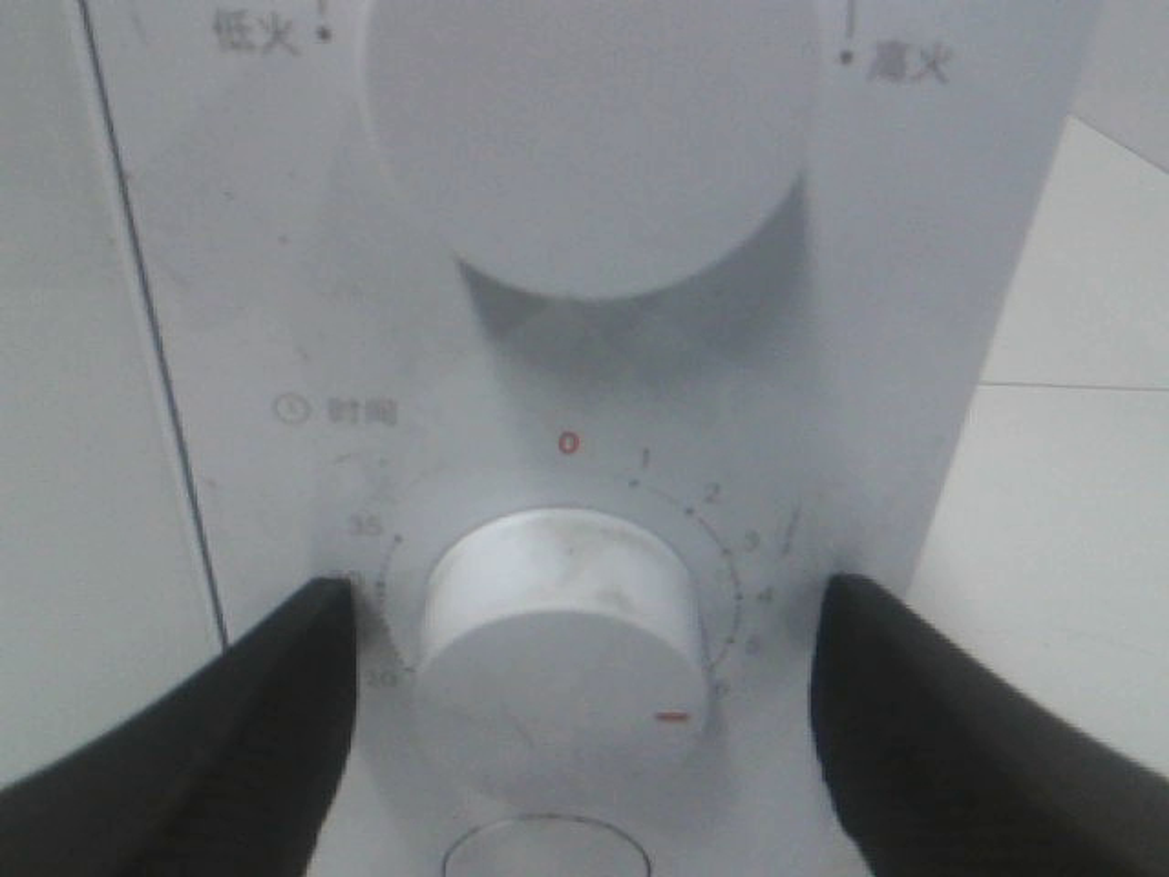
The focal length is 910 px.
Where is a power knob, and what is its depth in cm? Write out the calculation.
Position in the image: (585, 145)
Endpoints: (382, 150), (799, 150)
Apparent size = 799 - 382 = 417 px
Actual size ~ 3.6 cm
Distance from the camera = focal length * actual size / apparent size = 910 * 3.6 / 417 = 7.9 cm
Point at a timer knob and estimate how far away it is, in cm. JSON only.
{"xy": [561, 629], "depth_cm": 10.5}
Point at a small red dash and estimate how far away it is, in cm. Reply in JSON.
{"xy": [671, 717], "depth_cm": 11.3}
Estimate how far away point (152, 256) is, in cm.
10.0
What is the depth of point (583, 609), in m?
0.10
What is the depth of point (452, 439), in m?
0.11
